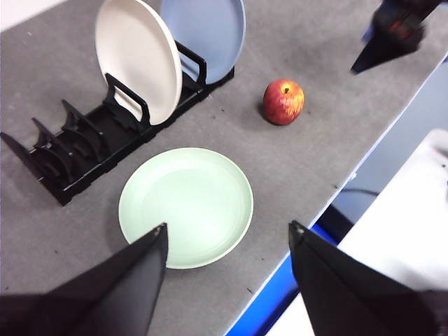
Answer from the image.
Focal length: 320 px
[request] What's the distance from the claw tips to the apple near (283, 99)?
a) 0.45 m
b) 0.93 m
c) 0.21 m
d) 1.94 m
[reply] a
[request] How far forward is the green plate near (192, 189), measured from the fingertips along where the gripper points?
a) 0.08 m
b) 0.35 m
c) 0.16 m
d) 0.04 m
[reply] b
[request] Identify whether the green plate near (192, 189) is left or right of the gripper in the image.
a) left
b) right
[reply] a
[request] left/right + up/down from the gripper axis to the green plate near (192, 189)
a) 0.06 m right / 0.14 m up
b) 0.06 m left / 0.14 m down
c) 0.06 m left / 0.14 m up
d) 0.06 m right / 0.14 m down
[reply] b
